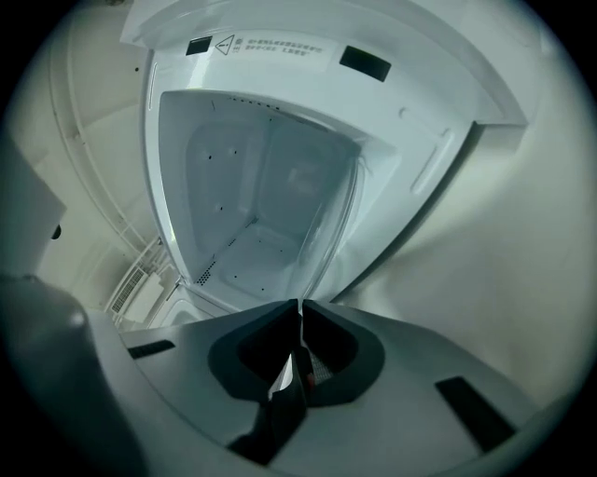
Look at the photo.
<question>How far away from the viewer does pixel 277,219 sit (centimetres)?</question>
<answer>About 41.0 cm</answer>
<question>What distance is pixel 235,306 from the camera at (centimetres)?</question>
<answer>About 22.3 cm</answer>
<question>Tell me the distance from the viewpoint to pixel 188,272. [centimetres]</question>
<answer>About 19.9 cm</answer>
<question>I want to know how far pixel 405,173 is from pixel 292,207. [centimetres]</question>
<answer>About 32.8 cm</answer>
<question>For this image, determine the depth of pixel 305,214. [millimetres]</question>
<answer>About 380 mm</answer>
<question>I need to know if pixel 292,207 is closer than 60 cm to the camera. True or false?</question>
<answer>True</answer>
